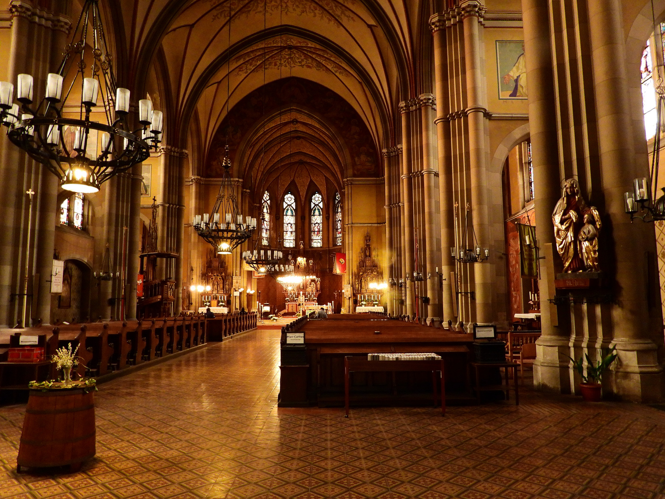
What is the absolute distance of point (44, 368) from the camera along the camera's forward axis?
24.7 feet

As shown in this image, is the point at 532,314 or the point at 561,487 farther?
the point at 532,314

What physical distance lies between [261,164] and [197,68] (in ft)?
53.4

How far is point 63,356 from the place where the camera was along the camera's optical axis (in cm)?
435

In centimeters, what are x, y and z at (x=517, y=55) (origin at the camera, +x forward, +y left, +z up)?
(1341, -525, 550)

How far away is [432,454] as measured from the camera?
4.52m

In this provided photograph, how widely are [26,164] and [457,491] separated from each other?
11.9 meters

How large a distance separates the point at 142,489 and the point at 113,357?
742cm

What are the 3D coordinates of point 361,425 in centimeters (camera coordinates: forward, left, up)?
(568, -35, -212)

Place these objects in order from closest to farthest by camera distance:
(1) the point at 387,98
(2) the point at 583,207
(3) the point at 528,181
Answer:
1. (2) the point at 583,207
2. (3) the point at 528,181
3. (1) the point at 387,98

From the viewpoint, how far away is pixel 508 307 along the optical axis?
19.0 meters

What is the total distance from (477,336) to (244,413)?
349 centimetres

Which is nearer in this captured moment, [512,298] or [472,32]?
[472,32]

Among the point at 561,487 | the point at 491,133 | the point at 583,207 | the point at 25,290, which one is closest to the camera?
the point at 561,487

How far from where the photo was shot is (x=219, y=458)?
4.46 m

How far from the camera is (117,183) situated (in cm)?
1770

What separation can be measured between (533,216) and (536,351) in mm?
10415

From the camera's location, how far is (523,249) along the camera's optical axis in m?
11.9

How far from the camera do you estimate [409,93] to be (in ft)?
65.1

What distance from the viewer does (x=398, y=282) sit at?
23500 millimetres

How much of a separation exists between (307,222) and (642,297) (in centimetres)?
4220

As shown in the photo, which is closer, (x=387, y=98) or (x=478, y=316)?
(x=478, y=316)

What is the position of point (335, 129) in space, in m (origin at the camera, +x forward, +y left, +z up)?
(33.34, -0.21, 8.49)
